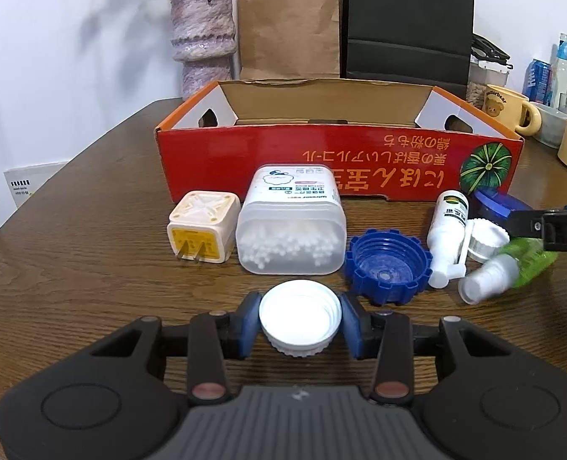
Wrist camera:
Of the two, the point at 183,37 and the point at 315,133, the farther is the point at 183,37.
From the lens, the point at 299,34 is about 53.5cm away.
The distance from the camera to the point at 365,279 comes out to 17.0cm.
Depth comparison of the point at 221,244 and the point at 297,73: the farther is the point at 297,73.
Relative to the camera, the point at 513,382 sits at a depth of 5.0cm.
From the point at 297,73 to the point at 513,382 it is 63.3cm.
